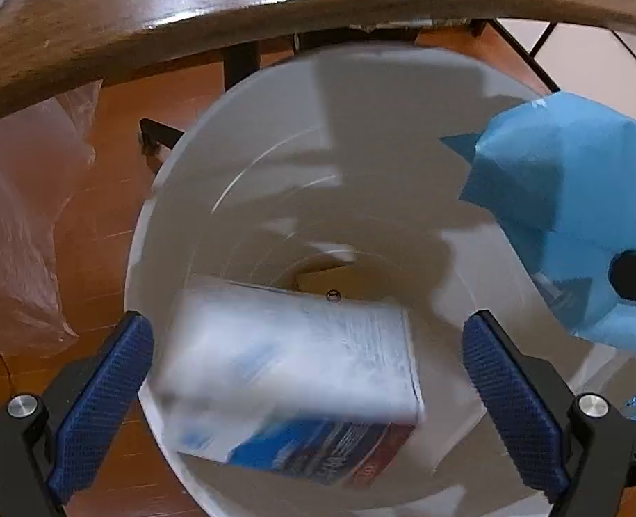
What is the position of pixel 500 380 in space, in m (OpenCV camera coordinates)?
(0.043, 0.030, 0.093)

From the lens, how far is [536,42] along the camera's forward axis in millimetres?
1072

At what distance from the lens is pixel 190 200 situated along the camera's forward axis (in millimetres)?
163

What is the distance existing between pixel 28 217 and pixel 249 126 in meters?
0.410

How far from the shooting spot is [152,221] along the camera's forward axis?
0.146 meters

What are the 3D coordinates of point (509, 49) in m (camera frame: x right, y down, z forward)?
(0.639, -0.665, 1.182)

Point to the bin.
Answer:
[379,131]

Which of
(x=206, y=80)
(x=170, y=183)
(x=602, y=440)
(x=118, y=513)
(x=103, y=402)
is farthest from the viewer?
(x=206, y=80)

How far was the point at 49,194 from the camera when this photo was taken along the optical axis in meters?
0.485

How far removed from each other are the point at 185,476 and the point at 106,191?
0.816m

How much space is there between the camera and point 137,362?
0.108m

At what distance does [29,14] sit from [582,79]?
1.320m

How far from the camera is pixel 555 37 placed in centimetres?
100.4

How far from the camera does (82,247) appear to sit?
0.749m

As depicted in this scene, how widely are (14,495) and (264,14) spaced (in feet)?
0.403

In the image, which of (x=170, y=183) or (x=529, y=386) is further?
(x=170, y=183)

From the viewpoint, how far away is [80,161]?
549 millimetres

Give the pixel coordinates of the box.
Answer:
(302,374)

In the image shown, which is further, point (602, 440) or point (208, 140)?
point (208, 140)
